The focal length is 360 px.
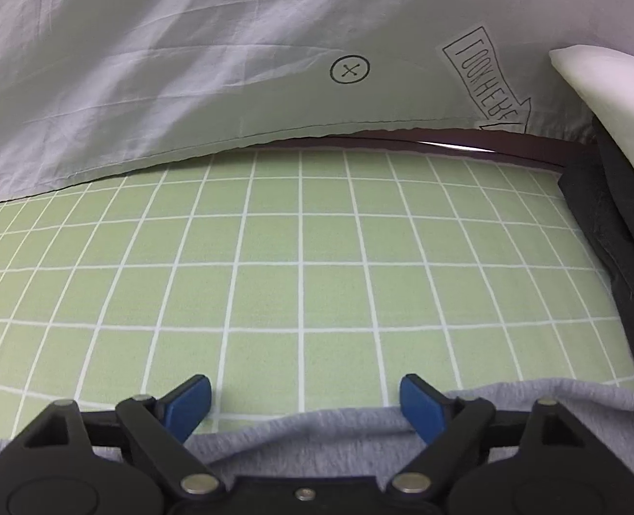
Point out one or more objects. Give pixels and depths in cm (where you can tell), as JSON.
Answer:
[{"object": "white pillow", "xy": [617, 109]}, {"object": "white cloth backdrop", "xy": [156, 51], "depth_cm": 22.4}]

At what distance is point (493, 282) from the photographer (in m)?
0.208

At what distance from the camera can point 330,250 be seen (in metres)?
0.222

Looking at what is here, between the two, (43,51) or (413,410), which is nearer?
(413,410)

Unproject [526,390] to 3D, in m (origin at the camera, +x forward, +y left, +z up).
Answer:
(0.135, -0.094, -0.057)

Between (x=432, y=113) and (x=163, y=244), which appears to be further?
(x=432, y=113)

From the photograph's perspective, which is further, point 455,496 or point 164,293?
point 164,293

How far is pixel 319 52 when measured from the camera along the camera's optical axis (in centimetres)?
22.1

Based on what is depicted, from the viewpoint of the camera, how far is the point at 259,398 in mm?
153

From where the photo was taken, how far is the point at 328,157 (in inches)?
11.90

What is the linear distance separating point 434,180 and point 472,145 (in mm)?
77

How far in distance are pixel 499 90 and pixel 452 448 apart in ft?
0.985

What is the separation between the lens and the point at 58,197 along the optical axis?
0.269 metres

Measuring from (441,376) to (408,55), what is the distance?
213 mm

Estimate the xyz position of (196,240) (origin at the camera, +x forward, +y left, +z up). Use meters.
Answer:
(0.226, 0.077, 0.012)

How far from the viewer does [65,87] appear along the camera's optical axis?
0.238 meters

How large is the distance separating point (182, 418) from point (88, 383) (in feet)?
0.294

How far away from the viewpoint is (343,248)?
0.224 metres
